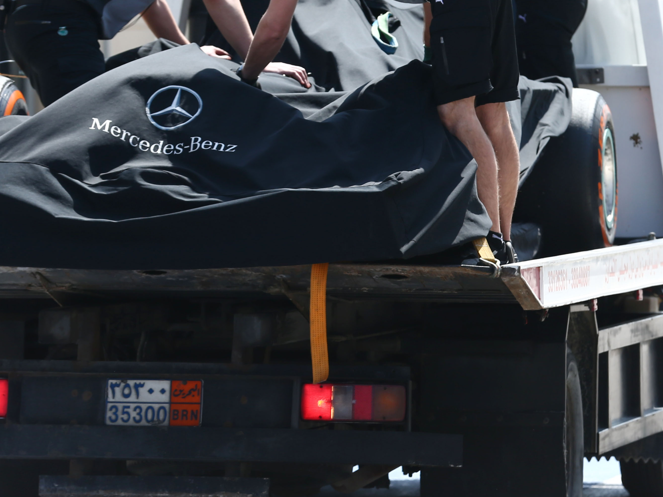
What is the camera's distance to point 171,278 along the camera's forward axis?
37.2 ft

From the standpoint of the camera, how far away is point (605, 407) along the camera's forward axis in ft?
45.0

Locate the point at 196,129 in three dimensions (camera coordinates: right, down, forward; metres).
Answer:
(-0.41, -0.36, 11.58)

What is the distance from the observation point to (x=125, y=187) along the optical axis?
1110 centimetres

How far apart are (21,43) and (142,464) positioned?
7.12 feet

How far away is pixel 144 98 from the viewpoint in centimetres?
1179

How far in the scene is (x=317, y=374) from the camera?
11.5 m

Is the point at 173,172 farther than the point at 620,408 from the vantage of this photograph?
No

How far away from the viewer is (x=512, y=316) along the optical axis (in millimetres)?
12415

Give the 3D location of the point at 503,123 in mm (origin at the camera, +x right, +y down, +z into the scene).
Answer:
(561, -406, 12473)

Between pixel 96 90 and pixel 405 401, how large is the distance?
1355 millimetres

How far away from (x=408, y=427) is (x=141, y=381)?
84 cm

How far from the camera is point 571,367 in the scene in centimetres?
1279

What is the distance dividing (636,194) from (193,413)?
4.61 meters

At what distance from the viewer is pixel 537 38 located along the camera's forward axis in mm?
15084

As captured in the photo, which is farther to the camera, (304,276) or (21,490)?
(21,490)

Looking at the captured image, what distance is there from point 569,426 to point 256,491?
1584 millimetres

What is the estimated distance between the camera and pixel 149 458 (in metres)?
11.6

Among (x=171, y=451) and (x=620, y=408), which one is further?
(x=620, y=408)

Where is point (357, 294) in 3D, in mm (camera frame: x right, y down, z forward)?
(77, 136, 11403)

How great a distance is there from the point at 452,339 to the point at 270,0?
4.78 feet
